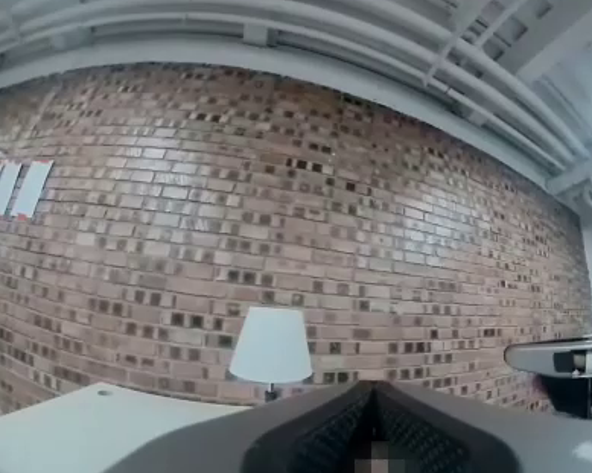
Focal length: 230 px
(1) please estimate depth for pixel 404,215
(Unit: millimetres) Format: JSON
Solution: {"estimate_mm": 1064}
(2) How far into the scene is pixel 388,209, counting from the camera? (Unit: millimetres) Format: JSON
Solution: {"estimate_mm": 1064}
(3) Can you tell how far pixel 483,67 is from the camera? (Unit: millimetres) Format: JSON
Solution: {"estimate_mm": 949}
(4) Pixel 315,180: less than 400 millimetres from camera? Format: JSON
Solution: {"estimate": false}
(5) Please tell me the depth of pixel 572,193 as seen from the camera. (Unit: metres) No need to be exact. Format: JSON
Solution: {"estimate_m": 1.30}
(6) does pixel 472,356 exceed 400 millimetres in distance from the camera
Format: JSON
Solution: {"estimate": true}
